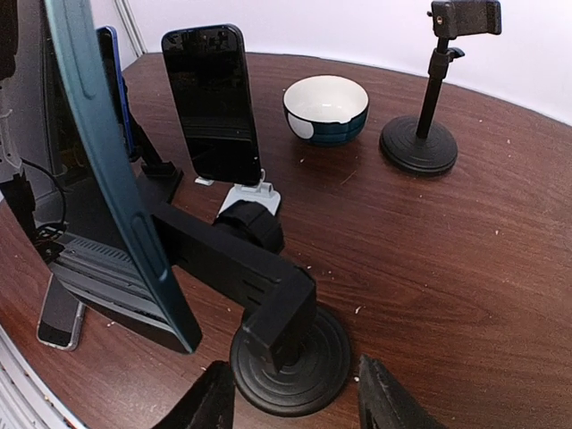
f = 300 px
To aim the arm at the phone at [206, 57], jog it 6.5cm to the left and 11.2cm up.
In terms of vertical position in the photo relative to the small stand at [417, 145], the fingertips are further down.
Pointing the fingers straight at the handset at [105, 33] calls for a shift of 18.4cm to the left and 15.9cm up.
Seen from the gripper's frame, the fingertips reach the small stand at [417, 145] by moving 16.5cm to the right, 2.0cm up and 31.1cm forward.
